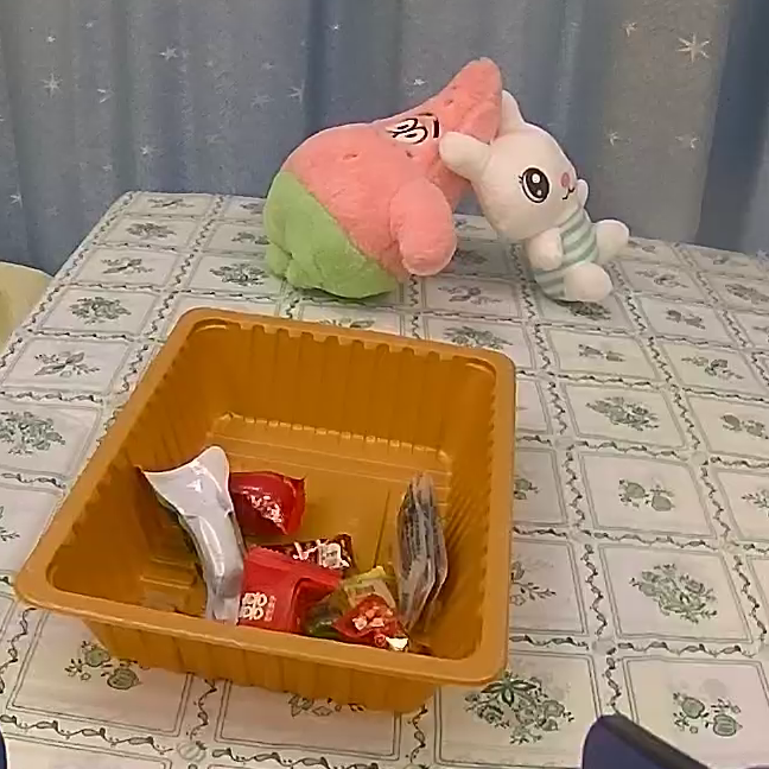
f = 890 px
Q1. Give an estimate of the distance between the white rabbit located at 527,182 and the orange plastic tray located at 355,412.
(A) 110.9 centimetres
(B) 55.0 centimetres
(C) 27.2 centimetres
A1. C

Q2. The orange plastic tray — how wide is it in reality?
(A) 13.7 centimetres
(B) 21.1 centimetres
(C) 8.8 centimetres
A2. B

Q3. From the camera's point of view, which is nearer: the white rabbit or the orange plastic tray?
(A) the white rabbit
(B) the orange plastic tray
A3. B

